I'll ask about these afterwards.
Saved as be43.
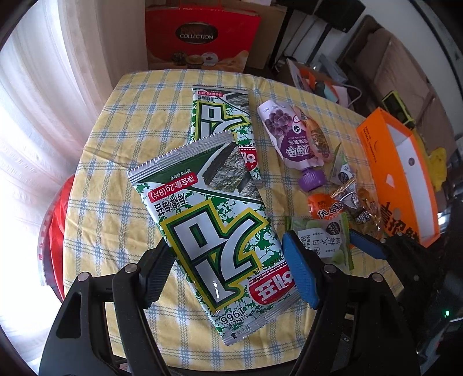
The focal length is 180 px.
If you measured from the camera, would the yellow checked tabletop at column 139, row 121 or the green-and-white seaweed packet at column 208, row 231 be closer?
the green-and-white seaweed packet
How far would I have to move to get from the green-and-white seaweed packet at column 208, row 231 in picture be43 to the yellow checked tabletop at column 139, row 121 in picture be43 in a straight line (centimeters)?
~17.1 cm
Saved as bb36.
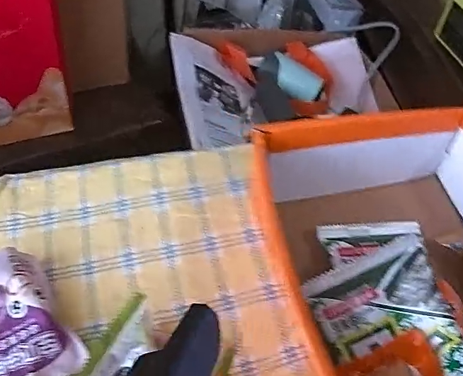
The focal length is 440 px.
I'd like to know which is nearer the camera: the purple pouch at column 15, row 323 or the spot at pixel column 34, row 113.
the purple pouch at column 15, row 323
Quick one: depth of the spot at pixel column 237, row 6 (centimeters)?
~99.5 cm
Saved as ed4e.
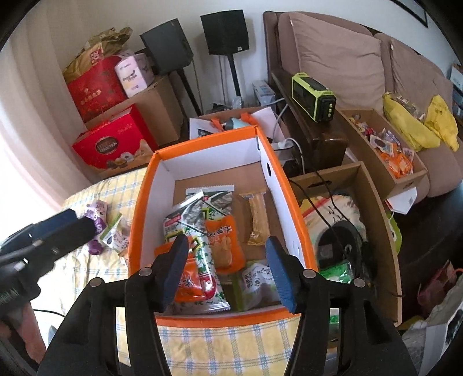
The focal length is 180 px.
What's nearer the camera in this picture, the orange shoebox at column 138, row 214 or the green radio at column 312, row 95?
the orange shoebox
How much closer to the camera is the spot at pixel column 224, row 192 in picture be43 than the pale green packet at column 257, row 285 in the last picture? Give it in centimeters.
5.8 cm
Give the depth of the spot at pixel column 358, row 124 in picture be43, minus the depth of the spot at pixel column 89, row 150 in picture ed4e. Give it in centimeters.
-26.2 cm
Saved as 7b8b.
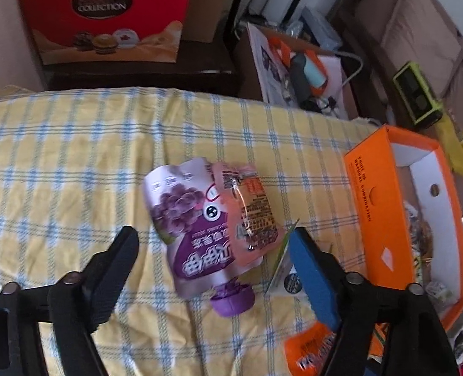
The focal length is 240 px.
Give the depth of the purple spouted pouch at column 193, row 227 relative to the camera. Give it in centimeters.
~16.7 cm
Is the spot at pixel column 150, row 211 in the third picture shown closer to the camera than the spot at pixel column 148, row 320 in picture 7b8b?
nope
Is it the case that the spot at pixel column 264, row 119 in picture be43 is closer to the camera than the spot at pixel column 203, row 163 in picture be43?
nope
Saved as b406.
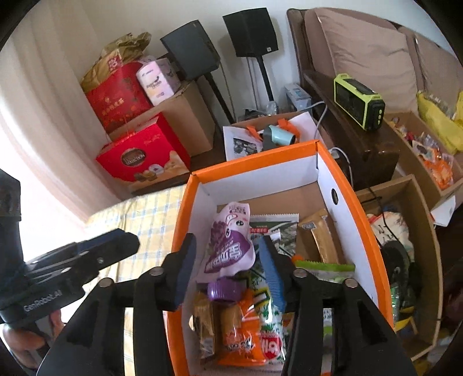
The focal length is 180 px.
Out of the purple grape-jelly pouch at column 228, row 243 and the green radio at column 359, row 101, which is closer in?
the purple grape-jelly pouch
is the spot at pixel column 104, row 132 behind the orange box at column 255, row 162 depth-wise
yep
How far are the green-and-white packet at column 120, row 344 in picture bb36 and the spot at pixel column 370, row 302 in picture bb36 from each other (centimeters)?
~14.6 cm
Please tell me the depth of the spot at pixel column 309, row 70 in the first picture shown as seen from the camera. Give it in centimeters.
~55.9 cm
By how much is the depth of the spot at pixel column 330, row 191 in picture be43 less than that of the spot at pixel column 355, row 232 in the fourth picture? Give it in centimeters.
3.5 cm
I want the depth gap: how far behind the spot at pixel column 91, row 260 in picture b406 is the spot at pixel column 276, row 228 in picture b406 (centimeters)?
~11.9 cm
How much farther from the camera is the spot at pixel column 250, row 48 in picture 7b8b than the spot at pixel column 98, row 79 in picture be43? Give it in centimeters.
29.7 cm
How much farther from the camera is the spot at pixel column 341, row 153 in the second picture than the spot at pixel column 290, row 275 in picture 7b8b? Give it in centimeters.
12.5 cm
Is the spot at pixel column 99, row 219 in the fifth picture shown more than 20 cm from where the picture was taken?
yep
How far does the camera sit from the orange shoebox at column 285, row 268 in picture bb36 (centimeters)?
~21.5 cm
